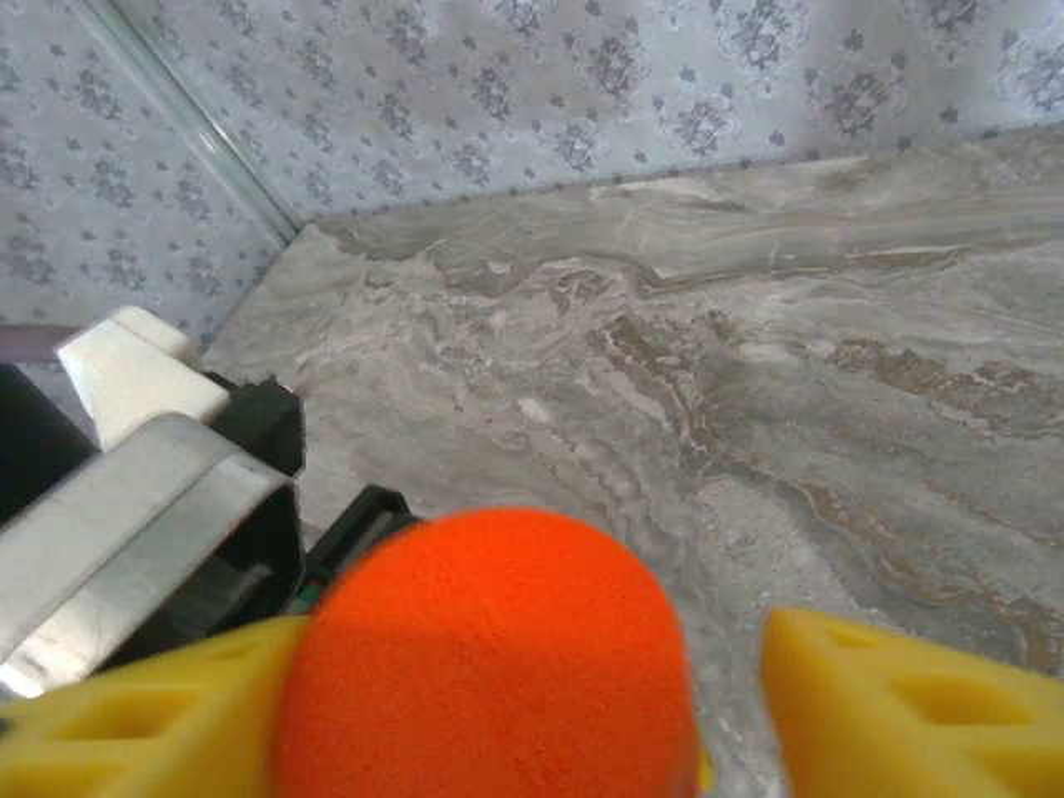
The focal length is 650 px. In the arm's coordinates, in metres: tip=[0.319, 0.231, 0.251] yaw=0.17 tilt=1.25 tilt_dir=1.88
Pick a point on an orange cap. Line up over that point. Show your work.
Orange cap: pixel (496, 657)
Going straight down, the gripper lands at: (541, 645)
Gap right in the image ≈ 0.002 m
Gap up in the image ≈ -0.008 m
Image right, in the arm's axes = (cos(yaw), sin(yaw)) = (cos(0.17), sin(0.17)) = (0.986, 0.169)
Image up, in the arm's axes = (-sin(yaw), cos(yaw)) = (-0.169, 0.986)
Move = gap right * image right + gap up * image up = 0.002 * (0.986, 0.169) + (-0.008) * (-0.169, 0.986) = (0.003, -0.008) m
Target = tip + move = (0.319, 0.231) + (0.003, -0.008) = (0.322, 0.223) m
Length of the move = sqrt(0.003^2 + (-0.008)^2) = 0.009 m
Lined up already (within 0.02 m)? 0.009 < 0.02, so yes
